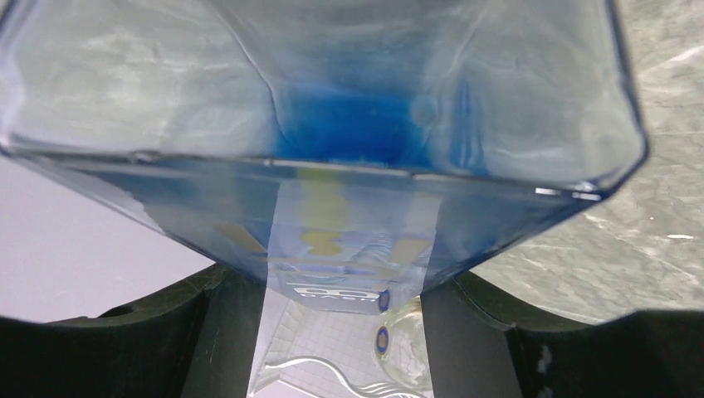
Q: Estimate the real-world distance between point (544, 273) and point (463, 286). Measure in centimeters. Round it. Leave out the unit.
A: 18
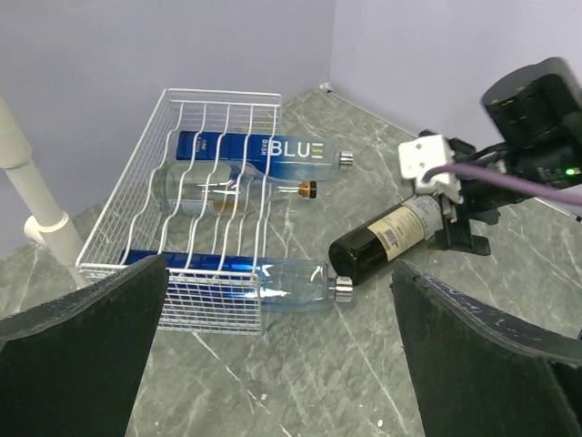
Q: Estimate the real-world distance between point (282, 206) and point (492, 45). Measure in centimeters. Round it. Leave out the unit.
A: 46
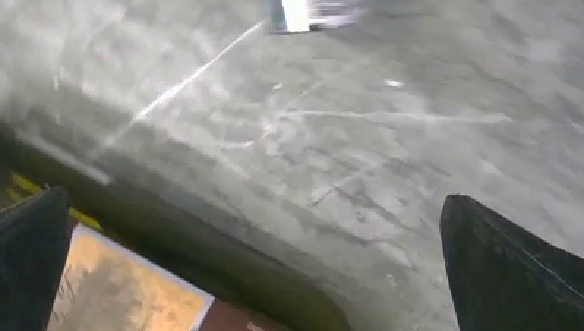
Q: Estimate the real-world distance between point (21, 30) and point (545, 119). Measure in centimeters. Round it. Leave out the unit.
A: 23
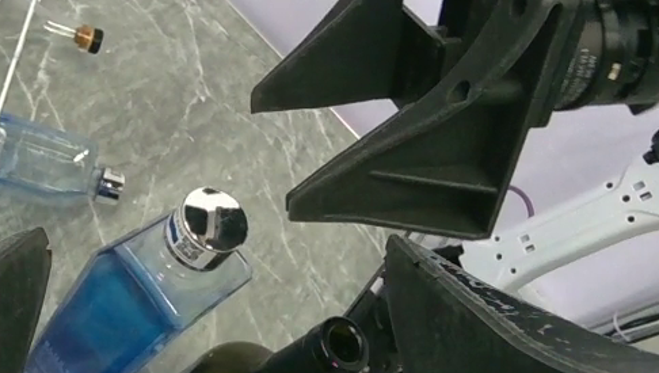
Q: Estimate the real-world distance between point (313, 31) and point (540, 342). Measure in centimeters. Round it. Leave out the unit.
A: 24
